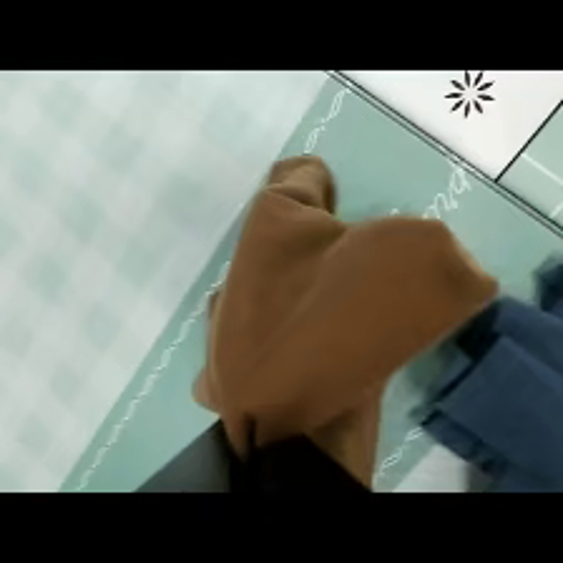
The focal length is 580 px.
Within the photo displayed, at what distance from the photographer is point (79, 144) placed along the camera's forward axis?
0.585m

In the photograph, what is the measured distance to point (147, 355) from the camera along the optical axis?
1.934 ft

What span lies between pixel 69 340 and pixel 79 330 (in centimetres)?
1.7

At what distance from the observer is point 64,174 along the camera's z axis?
0.594 meters

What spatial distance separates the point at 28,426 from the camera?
64.4cm

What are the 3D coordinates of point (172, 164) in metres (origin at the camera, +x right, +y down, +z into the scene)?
(-0.070, -0.145, 0.560)

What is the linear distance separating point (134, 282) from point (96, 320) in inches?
2.38

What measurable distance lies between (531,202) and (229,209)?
0.840 ft

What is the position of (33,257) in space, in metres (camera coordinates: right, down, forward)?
(-0.225, -0.059, 0.617)

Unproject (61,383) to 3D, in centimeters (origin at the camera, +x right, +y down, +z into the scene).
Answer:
(-19.8, 7.6, 62.5)

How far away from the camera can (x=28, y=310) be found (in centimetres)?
62.8

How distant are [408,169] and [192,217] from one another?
0.205m

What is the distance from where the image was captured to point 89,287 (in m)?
0.602

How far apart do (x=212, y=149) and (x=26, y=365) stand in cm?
31.4

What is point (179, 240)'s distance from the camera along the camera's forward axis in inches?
22.25

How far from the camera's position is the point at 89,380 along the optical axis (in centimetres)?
61.5

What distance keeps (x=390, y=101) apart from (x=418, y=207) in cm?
9.2

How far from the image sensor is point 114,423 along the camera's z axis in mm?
609

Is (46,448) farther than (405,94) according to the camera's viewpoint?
Yes
